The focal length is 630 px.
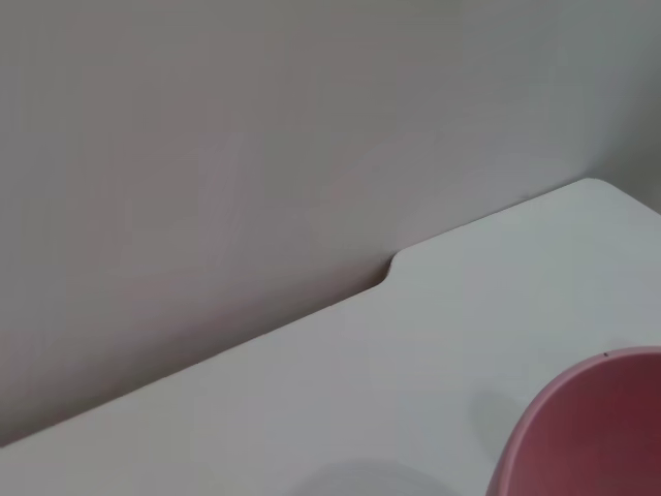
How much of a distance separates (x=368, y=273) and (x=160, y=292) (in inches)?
8.25

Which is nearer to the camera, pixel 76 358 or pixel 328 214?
pixel 76 358

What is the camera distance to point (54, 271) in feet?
1.014

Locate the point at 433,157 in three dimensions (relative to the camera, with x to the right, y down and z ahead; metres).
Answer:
(0.085, -0.073, 0.491)

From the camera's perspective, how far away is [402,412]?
403mm

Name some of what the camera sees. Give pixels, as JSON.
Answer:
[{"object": "bowl", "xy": [599, 435]}]

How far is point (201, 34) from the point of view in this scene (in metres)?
0.284

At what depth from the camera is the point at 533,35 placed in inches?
19.01

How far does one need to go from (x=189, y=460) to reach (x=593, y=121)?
55.4cm

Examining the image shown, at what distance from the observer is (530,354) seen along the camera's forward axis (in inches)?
18.80

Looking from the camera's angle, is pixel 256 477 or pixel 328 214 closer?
pixel 256 477

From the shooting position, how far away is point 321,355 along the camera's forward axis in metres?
0.425

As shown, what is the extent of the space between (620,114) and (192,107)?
0.583 metres

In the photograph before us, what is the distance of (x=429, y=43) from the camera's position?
1.318 feet

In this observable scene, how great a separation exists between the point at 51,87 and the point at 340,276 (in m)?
0.293

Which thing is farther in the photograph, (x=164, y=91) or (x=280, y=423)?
(x=280, y=423)

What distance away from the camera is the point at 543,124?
59.6cm

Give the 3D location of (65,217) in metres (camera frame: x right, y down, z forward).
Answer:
(-0.120, -0.015, 0.295)
